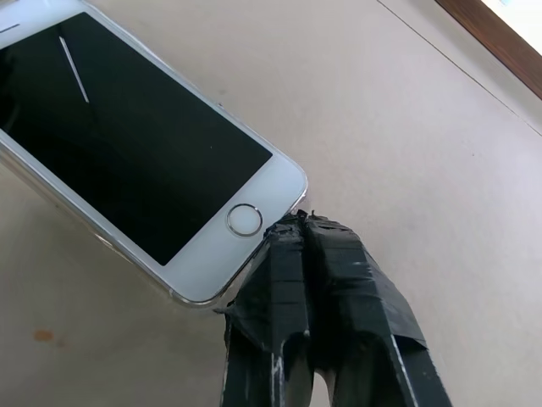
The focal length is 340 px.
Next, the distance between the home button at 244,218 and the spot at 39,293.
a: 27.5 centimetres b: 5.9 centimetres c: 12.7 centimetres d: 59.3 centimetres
b
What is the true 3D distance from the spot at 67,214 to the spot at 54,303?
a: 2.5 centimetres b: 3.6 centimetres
a
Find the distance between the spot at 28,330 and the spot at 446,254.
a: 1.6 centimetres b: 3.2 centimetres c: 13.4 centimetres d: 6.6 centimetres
c
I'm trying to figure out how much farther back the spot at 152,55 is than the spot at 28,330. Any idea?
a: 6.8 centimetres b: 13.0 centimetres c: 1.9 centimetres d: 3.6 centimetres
d
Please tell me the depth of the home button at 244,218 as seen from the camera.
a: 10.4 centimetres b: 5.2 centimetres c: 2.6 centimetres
a
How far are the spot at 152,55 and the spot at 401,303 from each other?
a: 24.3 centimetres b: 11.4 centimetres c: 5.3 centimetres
b
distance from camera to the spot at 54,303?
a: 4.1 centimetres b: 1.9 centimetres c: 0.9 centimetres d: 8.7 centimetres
d
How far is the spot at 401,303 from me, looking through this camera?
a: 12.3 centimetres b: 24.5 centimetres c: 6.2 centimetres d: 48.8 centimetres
c
